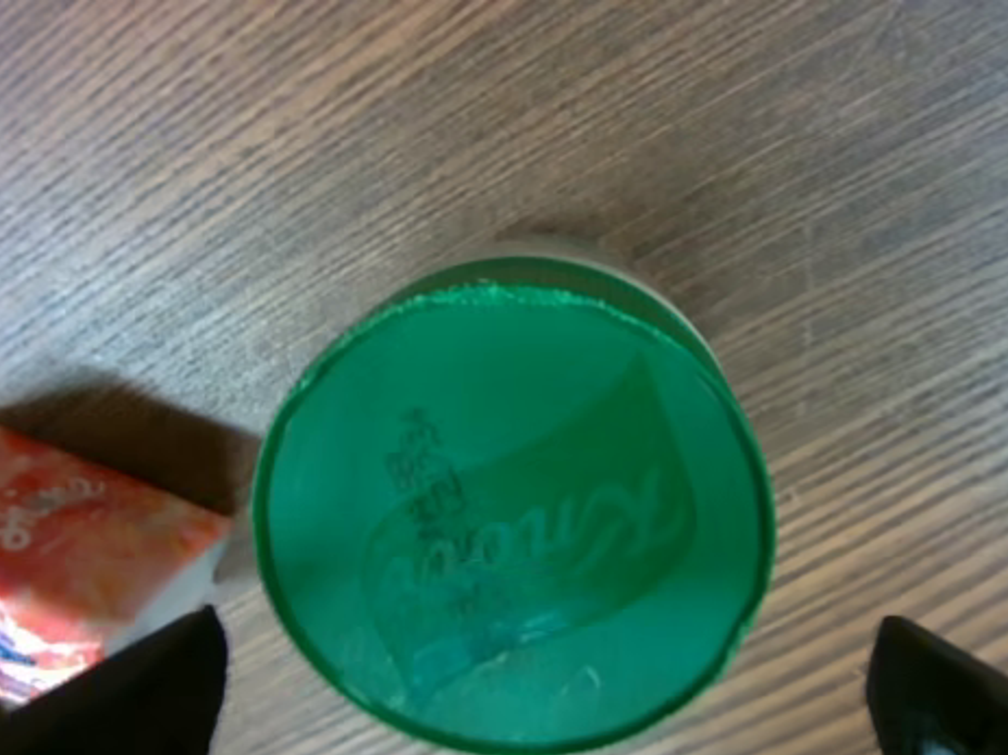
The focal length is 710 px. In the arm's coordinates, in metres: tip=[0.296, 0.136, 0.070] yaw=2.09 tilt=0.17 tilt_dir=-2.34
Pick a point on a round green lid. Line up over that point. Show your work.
Round green lid: at (517, 518)
Where the gripper would land: (544, 648)
Error right in the image ≈ -0.004 m
Error up in the image ≈ 0.019 m
Image right, in the arm's axes = (cos(yaw), sin(yaw)) = (cos(2.09), sin(2.09)) = (-0.496, 0.868)
Image up, in the arm's axes = (-sin(yaw), cos(yaw)) = (-0.868, -0.496)
Move = error right × image right + error up × image up = -0.004 × (-0.496, 0.868) + 0.019 × (-0.868, -0.496) = (-0.015, -0.013) m
New position = tip + move = (0.296, 0.136) + (-0.015, -0.013) = (0.281, 0.123) m
Length of the move = √((-0.015)² + (-0.013)²) = 0.01985 m
Lined up before the move (within 0.02 m)? 0.01985 < 0.02, so yes
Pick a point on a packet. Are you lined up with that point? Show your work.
Packet: at (33, 558)
Where the gripper would land: (544, 648)
Error right in the image ≈ -0.105 m
Error up in the image ≈ -0.010 m (measured in the arm's xy plane; from this camera angle, the point appears above the landing spot)
Image right, in the arm's axes = (cos(yaw), sin(yaw)) = (cos(2.09), sin(2.09)) = (-0.496, 0.868)
Image up, in the arm's axes = (-sin(yaw), cos(yaw)) = (-0.868, -0.496)
Move = error right × image right + error up × image up = -0.105 × (-0.496, 0.868) + (-0.010) × (-0.868, -0.496) = (0.061, -0.086) m
New position = tip + move = (0.296, 0.136) + (0.061, -0.086) = (0.357, 0.050) m
Length of the move = √(0.061² + (-0.086)²) = 0.105 m
Lined up (within 0.02 m)? 0.105 ≥ 0.02, so no
